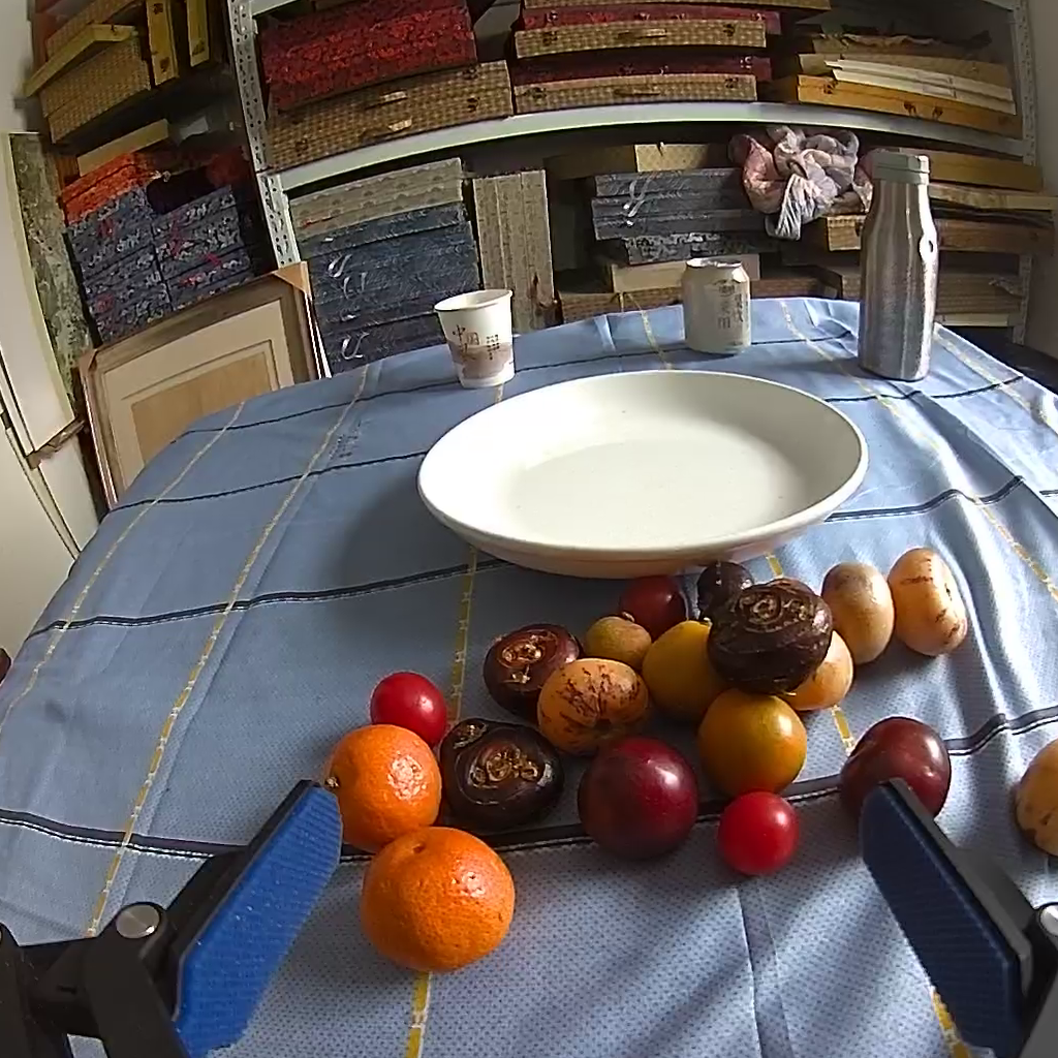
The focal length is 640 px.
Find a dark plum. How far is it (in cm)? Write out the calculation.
Location: (638, 796)
Edges: (607, 851), (671, 747)
Size in the image = sqrt((671 - 607)**2 + (851 - 747)**2) = 122 px
Physical size ~ 4.0 cm
Depth = focal length * physical size / size in the image = 640 * 4.0 / 122 = 21.0 cm
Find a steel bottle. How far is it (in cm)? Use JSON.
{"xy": [899, 267], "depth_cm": 44.7}
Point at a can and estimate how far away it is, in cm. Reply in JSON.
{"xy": [715, 305], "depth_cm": 54.0}
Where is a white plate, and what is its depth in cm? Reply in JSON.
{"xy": [643, 468], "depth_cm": 39.2}
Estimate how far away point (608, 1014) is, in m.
0.160
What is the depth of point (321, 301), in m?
1.242
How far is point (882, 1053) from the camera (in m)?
0.134
